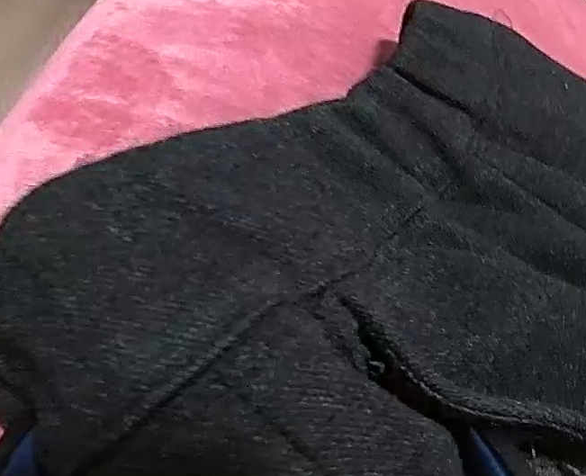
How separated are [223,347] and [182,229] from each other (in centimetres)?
4.0

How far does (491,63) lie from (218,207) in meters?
0.175

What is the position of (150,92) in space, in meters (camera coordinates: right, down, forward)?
(-0.058, -0.061, 0.219)

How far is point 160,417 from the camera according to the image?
10.3 cm

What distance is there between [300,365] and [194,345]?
0.88 inches

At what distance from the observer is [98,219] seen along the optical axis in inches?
5.50

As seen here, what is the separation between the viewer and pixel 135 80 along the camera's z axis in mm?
223

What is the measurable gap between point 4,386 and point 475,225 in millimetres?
152

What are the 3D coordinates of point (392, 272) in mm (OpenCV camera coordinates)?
(27, 9, 149)

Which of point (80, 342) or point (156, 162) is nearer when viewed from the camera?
point (80, 342)

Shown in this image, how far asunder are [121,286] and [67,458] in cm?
4.3

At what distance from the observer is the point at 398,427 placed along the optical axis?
0.352 feet

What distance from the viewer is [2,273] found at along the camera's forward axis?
129 mm

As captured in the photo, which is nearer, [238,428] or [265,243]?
[238,428]

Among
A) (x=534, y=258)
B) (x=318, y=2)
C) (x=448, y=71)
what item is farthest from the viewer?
(x=318, y=2)

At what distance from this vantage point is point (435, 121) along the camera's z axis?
211mm

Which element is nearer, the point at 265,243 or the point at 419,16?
the point at 265,243

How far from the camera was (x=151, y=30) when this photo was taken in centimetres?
25.4

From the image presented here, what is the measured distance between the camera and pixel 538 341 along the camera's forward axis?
143 millimetres

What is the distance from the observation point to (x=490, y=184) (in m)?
0.194

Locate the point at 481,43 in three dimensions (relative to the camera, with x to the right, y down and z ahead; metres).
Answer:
(0.097, -0.100, 0.259)

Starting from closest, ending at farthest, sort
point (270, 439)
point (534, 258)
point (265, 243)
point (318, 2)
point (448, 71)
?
point (270, 439), point (265, 243), point (534, 258), point (448, 71), point (318, 2)

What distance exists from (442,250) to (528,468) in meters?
0.081
